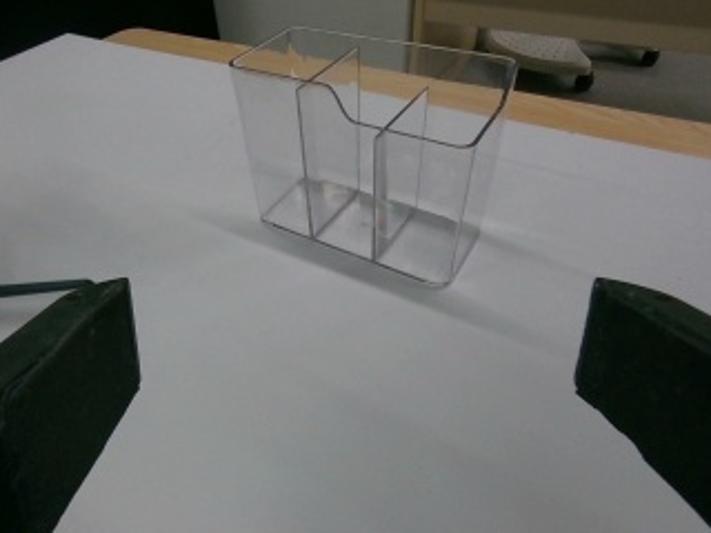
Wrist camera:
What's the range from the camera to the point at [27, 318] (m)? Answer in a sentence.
The camera sees the point at [27, 318] at a depth of 0.247 metres.

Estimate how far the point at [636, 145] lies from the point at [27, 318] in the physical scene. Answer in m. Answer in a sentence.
The point at [636, 145] lies at a distance from the point at [27, 318] of about 0.410 metres.

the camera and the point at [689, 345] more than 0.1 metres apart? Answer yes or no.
no

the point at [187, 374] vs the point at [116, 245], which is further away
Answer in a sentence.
Given the point at [187, 374] and the point at [116, 245], the farther one from the lens is the point at [116, 245].

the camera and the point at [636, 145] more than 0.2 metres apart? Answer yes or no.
yes

